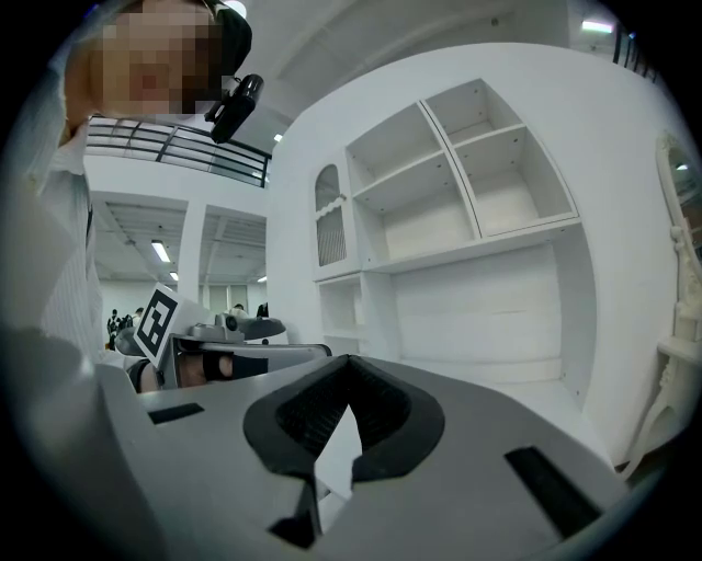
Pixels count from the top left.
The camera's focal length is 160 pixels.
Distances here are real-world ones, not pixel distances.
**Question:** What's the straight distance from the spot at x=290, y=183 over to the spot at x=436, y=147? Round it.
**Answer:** About 150 centimetres.

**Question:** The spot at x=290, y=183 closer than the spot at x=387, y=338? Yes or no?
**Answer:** no

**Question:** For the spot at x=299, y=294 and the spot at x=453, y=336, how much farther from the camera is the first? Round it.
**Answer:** Close to 76 centimetres.

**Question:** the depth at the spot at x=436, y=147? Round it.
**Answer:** I'd say 64 centimetres.

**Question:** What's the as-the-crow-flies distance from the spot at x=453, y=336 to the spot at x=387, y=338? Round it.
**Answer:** Roughly 28 centimetres in a straight line.

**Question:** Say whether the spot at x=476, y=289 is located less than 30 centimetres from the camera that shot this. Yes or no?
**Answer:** no

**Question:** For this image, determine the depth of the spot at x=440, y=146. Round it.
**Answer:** That's 43 centimetres.

